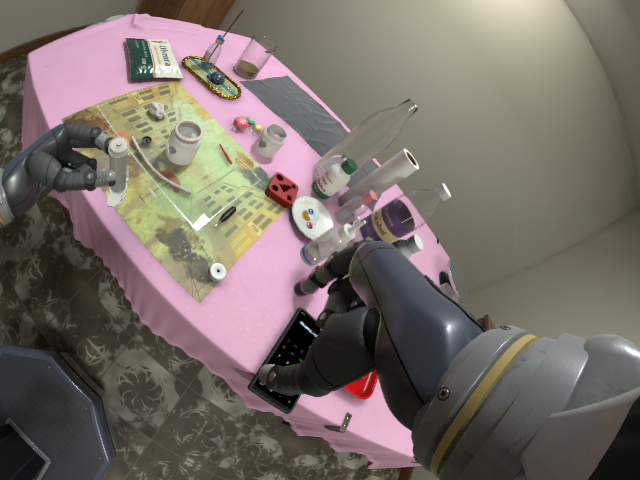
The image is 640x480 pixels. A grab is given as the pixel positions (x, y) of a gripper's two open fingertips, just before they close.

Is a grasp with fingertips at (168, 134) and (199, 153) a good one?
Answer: Yes

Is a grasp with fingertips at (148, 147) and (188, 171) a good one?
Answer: No

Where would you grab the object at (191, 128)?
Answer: [[164, 135], [204, 149]]

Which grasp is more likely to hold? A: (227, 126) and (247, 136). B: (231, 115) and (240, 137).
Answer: B

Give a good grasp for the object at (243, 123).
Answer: [[229, 121], [249, 130]]

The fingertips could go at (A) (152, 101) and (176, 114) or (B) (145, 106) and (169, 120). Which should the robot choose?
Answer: B

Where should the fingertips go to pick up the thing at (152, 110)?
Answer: [[141, 106], [171, 121]]

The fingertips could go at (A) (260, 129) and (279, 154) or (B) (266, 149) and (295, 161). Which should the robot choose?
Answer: A

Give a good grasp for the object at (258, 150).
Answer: [[252, 138], [286, 150]]

